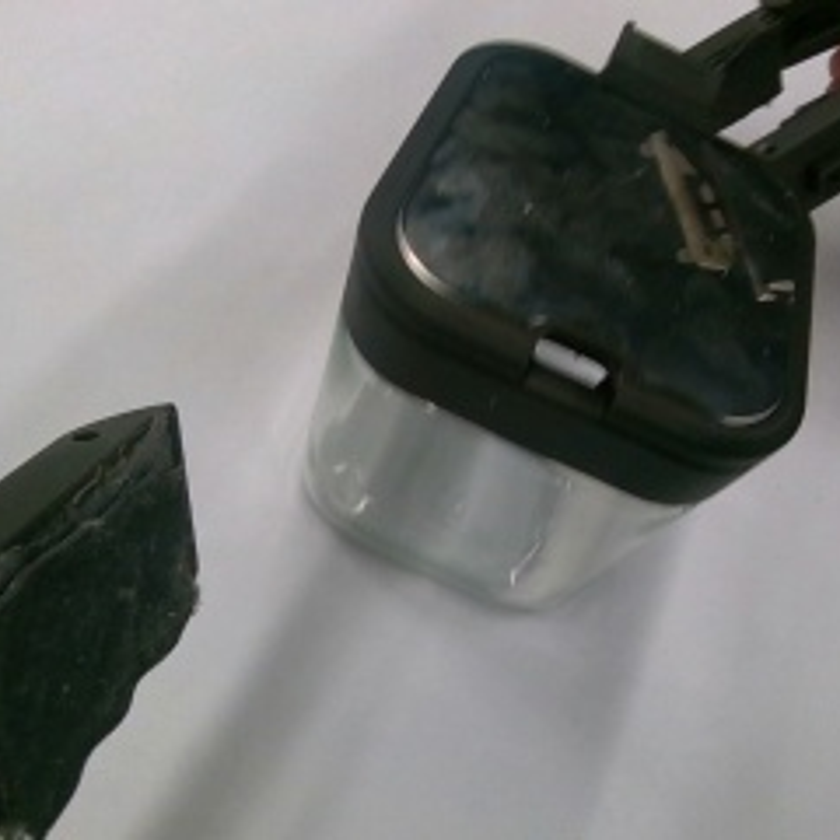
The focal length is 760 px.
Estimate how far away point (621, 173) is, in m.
0.129
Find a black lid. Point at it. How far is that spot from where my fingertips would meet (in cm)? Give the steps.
Where the fingertips would meet: pixel (554, 434), depth ≈ 11.2 cm
Black lid: pixel (575, 306), depth ≈ 11.1 cm
Forward = object depth − fingertip depth = 11.1 − 11.2 = -0.1 cm
Right of the fingertips ≈ 0.3 cm
Down from the fingertips ≈ -1.9 cm
Total distance = √(forward² + right² + down²) = √((-0.1)² + 0.3² + (-1.9)²) = 1.9 cm
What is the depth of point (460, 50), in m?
0.285
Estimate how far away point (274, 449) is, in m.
0.181
